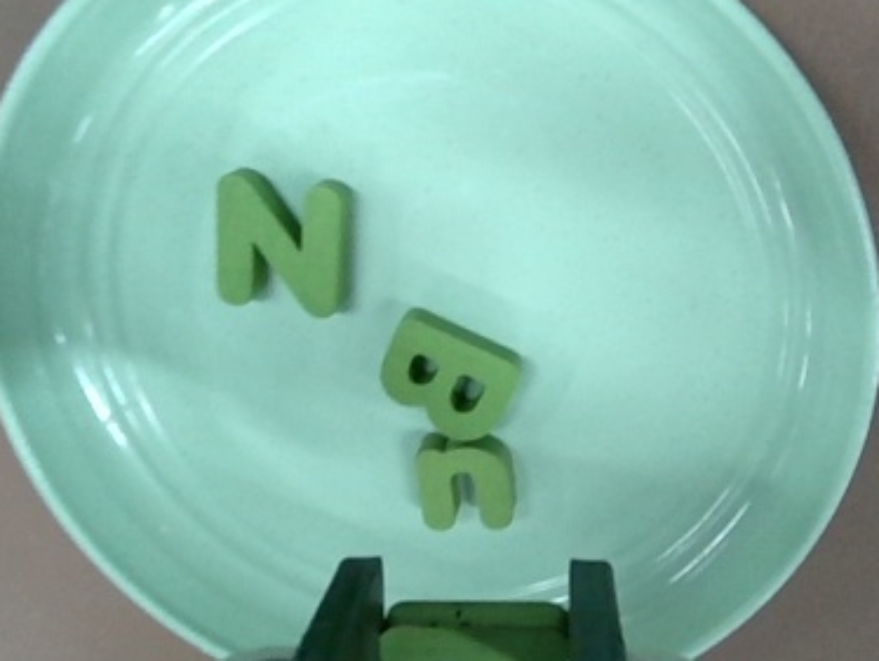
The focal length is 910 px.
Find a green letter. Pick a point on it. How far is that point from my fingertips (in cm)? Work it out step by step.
Where the fingertips would meet: pixel (472, 644), depth ≈ 16.4 cm
Green letter: pixel (264, 241), depth ≈ 20.8 cm
Forward = object depth − fingertip depth = 20.8 − 16.4 = 4.4 cm
Right of the fingertips ≈ -5.0 cm
Down from the fingertips ≈ -7.6 cm
Straight-line distance = √(forward² + right² + down²) = √(4.4² + (-5.0)² + (-7.6)²) = 10.1 cm
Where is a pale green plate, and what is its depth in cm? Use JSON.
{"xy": [598, 172], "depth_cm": 20.2}
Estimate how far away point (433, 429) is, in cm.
22.8
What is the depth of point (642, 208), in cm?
20.3
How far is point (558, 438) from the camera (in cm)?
22.5
